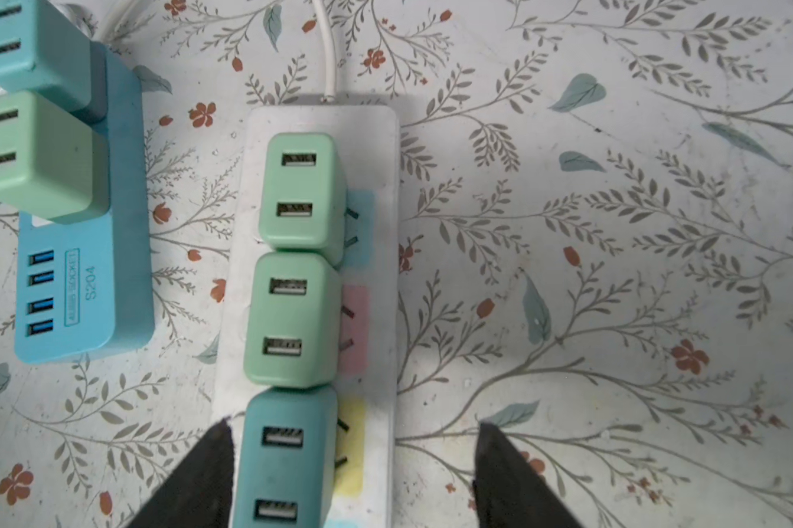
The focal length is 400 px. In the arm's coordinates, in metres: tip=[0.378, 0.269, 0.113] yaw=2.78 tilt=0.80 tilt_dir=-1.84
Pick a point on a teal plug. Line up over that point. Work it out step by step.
Teal plug: at (286, 469)
Spot straight below the gripper: (367, 410)
Gap right in the picture: about -0.022 m
Gap up in the picture: about -0.010 m
Picture right, in the arm's axes = (cos(yaw), sin(yaw)) = (cos(2.78), sin(2.78)) = (-0.935, 0.354)
Picture up, in the arm's axes = (-sin(yaw), cos(yaw)) = (-0.354, -0.935)
Move = gap right * picture right + gap up * picture up = -0.022 * (-0.935, 0.354) + (-0.010) * (-0.354, -0.935) = (0.024, 0.002) m
Goal = tip + move = (0.378, 0.269) + (0.024, 0.002) = (0.402, 0.271) m
Distance to move = sqrt(0.024^2 + 0.002^2) = 0.024 m
Lined up already (within 0.02 m)? 0.024 >= 0.02, so no
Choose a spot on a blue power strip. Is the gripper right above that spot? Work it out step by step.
Blue power strip: at (85, 302)
Spot straight below the gripper: (367, 410)
Gap right in the picture: about -0.130 m
Gap up in the picture: about 0.043 m
Picture right, in the arm's axes = (cos(yaw), sin(yaw)) = (cos(2.78), sin(2.78)) = (-0.935, 0.354)
Picture up, in the arm's axes = (-sin(yaw), cos(yaw)) = (-0.354, -0.935)
Move = gap right * picture right + gap up * picture up = -0.130 * (-0.935, 0.354) + 0.043 * (-0.354, -0.935) = (0.106, -0.086) m
Goal = tip + move = (0.378, 0.269) + (0.106, -0.086) = (0.484, 0.183) m
Distance to move = sqrt(0.106^2 + (-0.086)^2) = 0.136 m
Lined up (within 0.02 m)? 0.136 >= 0.02, so no
